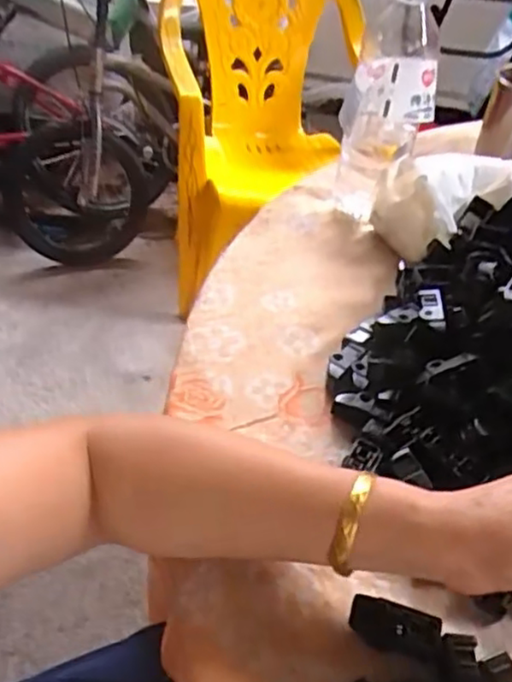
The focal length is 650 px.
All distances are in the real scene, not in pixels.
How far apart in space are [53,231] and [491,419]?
162.1 cm

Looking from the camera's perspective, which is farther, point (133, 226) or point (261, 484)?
point (133, 226)

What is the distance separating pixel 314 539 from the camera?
1.065ft

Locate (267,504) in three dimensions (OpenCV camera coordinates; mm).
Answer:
(6, 86, 326)

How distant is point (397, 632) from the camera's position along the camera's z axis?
1.082 ft

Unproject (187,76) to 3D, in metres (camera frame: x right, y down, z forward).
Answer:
(-0.150, -0.573, 1.513)

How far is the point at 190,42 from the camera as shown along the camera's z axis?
1.79 metres

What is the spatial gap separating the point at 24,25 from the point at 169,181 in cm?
51.8

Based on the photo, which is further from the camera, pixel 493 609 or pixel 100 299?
pixel 100 299

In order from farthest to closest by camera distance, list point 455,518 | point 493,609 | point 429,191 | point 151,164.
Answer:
point 151,164 → point 429,191 → point 493,609 → point 455,518

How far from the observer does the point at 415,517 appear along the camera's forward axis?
294mm

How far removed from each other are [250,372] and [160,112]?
4.661 feet

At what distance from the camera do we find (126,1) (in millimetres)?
1883

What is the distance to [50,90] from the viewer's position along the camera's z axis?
167.5 centimetres

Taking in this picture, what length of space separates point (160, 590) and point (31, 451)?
1.200ft

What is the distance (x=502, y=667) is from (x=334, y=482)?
129 millimetres

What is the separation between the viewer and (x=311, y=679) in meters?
0.32

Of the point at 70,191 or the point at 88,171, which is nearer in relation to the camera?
the point at 88,171

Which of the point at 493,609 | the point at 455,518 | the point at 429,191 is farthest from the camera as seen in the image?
the point at 429,191

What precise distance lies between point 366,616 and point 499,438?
139mm

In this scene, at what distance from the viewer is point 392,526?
0.30 meters

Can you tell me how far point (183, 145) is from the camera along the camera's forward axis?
4.792 feet

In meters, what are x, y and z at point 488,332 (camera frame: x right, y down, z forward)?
(0.160, -0.004, 0.446)
